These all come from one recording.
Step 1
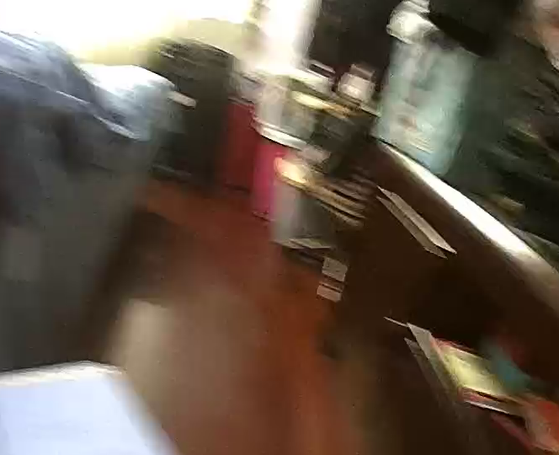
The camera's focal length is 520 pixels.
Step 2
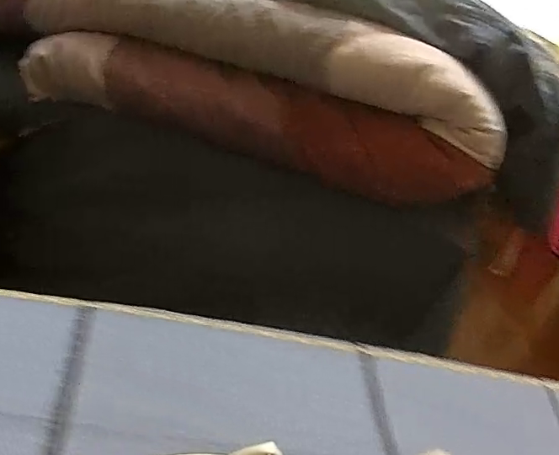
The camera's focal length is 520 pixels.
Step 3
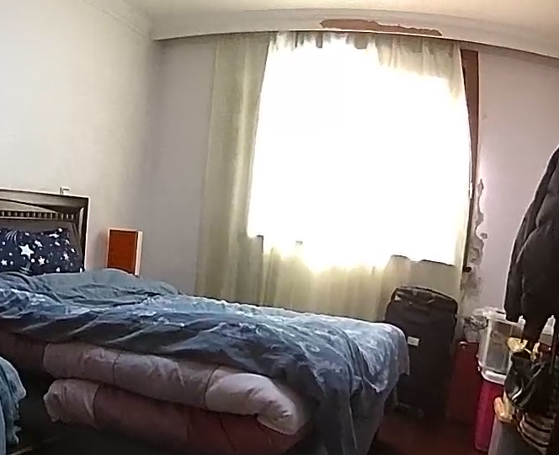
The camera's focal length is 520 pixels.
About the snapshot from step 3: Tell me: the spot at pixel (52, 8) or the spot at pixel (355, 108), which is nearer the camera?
The spot at pixel (52, 8).
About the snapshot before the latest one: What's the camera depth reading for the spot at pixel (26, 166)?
2.1 feet.
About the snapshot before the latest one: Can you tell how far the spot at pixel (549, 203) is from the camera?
1.6 feet.
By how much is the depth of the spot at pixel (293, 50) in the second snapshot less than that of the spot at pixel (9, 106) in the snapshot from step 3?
7.0 feet.
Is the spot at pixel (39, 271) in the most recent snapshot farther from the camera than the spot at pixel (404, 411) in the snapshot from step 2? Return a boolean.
True
